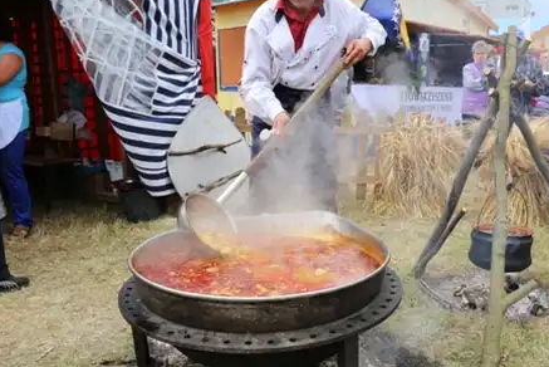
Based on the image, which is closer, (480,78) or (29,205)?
(29,205)

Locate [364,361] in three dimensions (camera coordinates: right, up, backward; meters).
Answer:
(0.50, -0.98, -3.02)

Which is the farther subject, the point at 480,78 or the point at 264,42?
the point at 480,78

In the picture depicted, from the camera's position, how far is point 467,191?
7083 millimetres

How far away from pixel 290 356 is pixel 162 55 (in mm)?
4298

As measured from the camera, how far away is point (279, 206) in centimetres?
362

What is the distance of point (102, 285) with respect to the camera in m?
4.44

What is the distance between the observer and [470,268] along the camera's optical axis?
15.1 feet

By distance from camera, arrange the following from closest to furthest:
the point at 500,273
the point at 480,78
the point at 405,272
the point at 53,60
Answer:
the point at 500,273, the point at 405,272, the point at 53,60, the point at 480,78

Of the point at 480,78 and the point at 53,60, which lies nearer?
the point at 53,60

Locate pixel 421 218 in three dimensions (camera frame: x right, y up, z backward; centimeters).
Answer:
(171, -40, -640)

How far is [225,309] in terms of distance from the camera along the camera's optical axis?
6.64 feet

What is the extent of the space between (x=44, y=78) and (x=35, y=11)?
2.75ft

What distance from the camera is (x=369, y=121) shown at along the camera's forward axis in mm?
7107

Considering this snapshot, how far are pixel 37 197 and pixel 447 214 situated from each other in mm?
5632

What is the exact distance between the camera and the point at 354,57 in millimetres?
3190

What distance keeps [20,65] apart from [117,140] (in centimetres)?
145

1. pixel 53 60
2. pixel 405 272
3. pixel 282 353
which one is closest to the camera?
pixel 282 353

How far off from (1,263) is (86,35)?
7.54 ft

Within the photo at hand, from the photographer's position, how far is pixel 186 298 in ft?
6.77

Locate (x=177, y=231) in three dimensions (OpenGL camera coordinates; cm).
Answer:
(-47, -24, -276)

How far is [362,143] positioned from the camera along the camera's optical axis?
710 cm

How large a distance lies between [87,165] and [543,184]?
5296 millimetres
